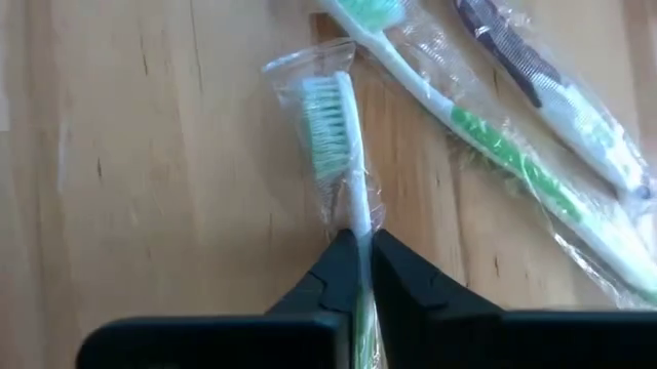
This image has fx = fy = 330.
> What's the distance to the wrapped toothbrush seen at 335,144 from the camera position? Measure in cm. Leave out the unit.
9.7
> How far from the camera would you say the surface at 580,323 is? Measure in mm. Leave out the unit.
35
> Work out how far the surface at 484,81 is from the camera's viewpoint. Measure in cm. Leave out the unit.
10.6
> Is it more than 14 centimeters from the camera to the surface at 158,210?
no
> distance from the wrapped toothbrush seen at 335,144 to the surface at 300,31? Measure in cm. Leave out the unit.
3.5
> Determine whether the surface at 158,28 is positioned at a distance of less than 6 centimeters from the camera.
no
